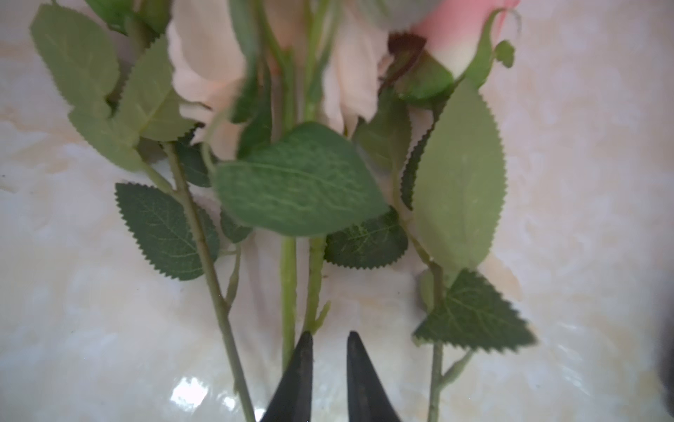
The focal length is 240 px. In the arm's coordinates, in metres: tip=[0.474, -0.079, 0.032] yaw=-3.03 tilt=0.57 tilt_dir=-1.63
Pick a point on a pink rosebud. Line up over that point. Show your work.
Pink rosebud: pixel (450, 28)
Where the gripper would land: (321, 327)
Offset right in the image ≈ 0.045 m
Offset up in the image ≈ 0.114 m
Image right, in the arm's axes = (cos(yaw), sin(yaw)) = (cos(-3.03), sin(-3.03)) = (-0.994, -0.111)
Image up, in the arm's axes = (-sin(yaw), cos(yaw)) = (0.111, -0.994)
Move = offset right * image right + offset up * image up = 0.045 * (-0.994, -0.111) + 0.114 * (0.111, -0.994) = (-0.032, -0.118) m
Target = tip + move = (0.474, -0.079) + (-0.032, -0.118) = (0.442, -0.197) m
Distance to move = sqrt((-0.032)^2 + (-0.118)^2) = 0.122 m
Lined up already (within 0.02 m)? 0.122 >= 0.02, so no
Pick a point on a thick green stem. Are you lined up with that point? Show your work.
Thick green stem: pixel (193, 218)
Where the gripper would land: (321, 327)
Offset right in the image ≈ -0.055 m
Offset up in the image ≈ 0.048 m
Image right, in the arm's axes = (cos(yaw), sin(yaw)) = (cos(-3.03), sin(-3.03)) = (-0.994, -0.111)
Image up, in the arm's axes = (-sin(yaw), cos(yaw)) = (0.111, -0.994)
Move = offset right * image right + offset up * image up = -0.055 * (-0.994, -0.111) + 0.048 * (0.111, -0.994) = (0.060, -0.042) m
Target = tip + move = (0.474, -0.079) + (0.060, -0.042) = (0.534, -0.121) m
Distance to move = sqrt(0.060^2 + (-0.042)^2) = 0.073 m
Lined up (within 0.02 m)? 0.073 >= 0.02, so no
